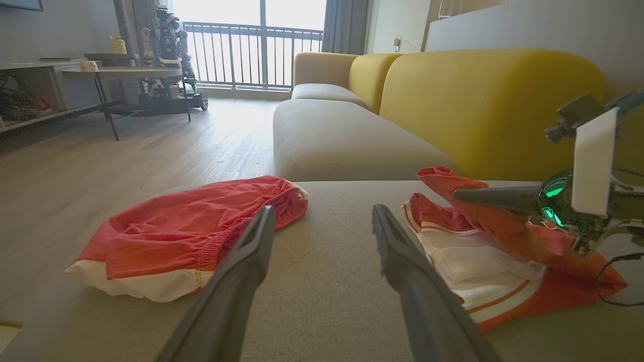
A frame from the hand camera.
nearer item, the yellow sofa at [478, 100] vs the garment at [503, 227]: the garment
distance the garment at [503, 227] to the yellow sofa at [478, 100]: 659 millimetres
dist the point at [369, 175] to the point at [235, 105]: 2922 millimetres
